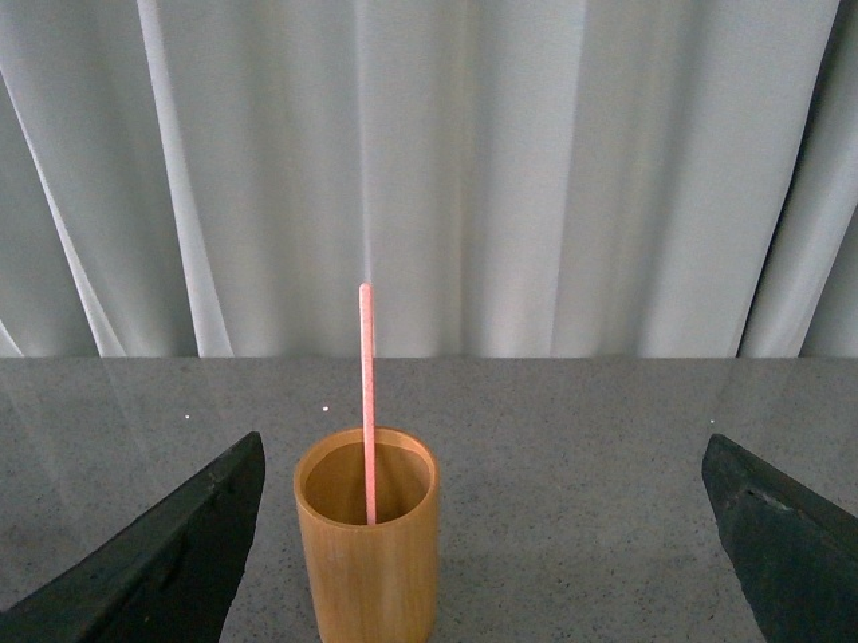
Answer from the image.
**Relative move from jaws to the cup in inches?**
Move the gripper 1.5 inches to the left, 7.2 inches down and 4.0 inches forward.

